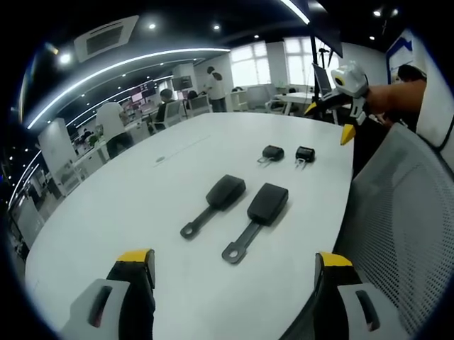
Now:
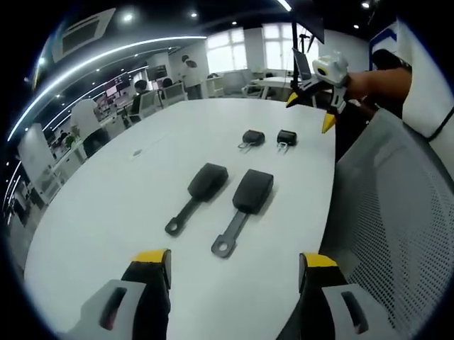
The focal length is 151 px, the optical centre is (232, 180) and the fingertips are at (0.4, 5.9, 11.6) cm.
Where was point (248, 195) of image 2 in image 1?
[263, 207]
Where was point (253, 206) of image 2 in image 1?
[267, 218]
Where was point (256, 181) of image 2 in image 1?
[271, 195]
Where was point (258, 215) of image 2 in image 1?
[271, 227]
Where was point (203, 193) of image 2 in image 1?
[221, 202]
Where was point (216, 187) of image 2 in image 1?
[233, 198]
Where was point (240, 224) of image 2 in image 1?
[252, 234]
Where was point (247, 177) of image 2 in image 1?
[263, 190]
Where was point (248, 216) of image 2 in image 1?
[261, 227]
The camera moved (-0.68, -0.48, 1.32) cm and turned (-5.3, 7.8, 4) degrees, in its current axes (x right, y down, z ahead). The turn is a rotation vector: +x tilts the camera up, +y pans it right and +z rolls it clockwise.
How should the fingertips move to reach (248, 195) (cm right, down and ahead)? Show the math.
Match in image 1: (263, 207)
Lens distortion: small
With the camera's turn undone = (263, 207) rotated by (5.3, -7.8, -4) degrees = (243, 191)
Disparity in x = 243 - 248 = -5 px, too small to triangulate
Depth by eye ~ 24.6 cm
Right of the camera = (x - centre x) * depth / focal length = (248 - 232) * 24.6 / 151 = 2.6 cm
Down from the camera = (y - centre y) * depth / focal length = (195 - 180) * 24.6 / 151 = 2.4 cm
Offset = (right, down, depth) - fingertips = (2.6, 2.4, 24.6) - (0.4, 5.9, 11.6) = (2.2, -3.5, 13.0) cm
If I closed now, would that point be between the fingertips? no
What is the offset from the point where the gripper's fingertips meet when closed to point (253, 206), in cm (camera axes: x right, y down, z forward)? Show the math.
Match in image 1: (267, 218)
Lens distortion: small
With the camera's turn undone = (267, 218) rotated by (5.3, -7.8, -4) degrees = (247, 201)
Disparity in x = 247 - 253 = -6 px, too small to triangulate
Depth by eye ~ 23.4 cm
Right of the camera = (x - centre x) * depth / focal length = (253 - 232) * 23.4 / 151 = 3.3 cm
Down from the camera = (y - centre y) * depth / focal length = (206 - 180) * 23.4 / 151 = 4.0 cm
Offset = (right, down, depth) - fingertips = (3.3, 4.0, 23.4) - (0.4, 5.9, 11.6) = (2.9, -1.9, 11.8) cm
If I closed now, would that point be between the fingertips? no
